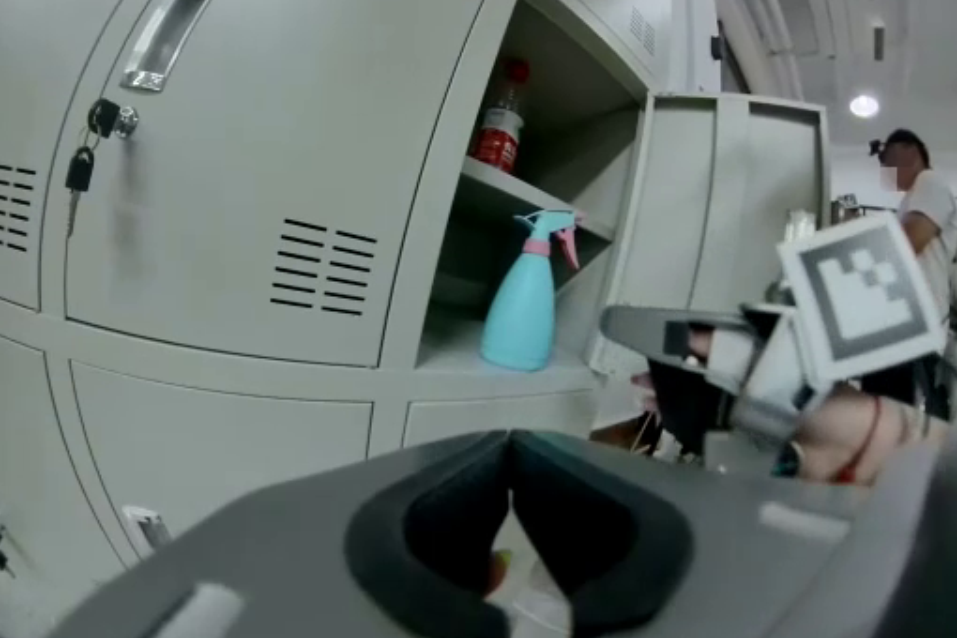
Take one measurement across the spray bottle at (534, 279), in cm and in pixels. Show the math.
Physical size ≈ 18.5 cm
Edges: (507, 369), (556, 211)
Size in pixels = √((556 - 507)² + (369 - 211)²) = 165 px
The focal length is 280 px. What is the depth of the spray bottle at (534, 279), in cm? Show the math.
Distance = focal length · physical size / size in pixels = 280 · 18.5 / 165 = 31.4 cm
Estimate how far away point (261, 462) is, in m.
0.165
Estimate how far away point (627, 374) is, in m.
0.336
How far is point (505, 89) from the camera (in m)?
0.372
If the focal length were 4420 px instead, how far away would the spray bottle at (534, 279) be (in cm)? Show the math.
Distance = focal length · physical size / size in pixels = 4420 · 18.5 / 165 = 495.6 cm
